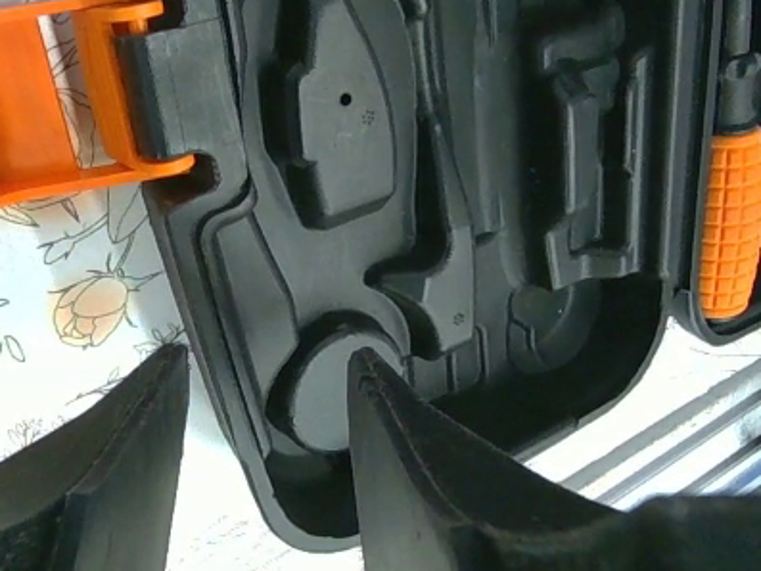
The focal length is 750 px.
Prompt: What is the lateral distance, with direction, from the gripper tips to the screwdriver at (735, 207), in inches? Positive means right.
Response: +5.6

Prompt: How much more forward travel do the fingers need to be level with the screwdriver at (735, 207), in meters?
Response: 0.076

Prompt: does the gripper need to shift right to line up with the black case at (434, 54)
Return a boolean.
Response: true

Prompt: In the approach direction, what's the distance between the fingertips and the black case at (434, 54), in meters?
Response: 0.070

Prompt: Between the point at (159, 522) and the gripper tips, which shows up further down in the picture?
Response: the point at (159, 522)

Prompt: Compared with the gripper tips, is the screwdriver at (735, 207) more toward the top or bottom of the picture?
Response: top

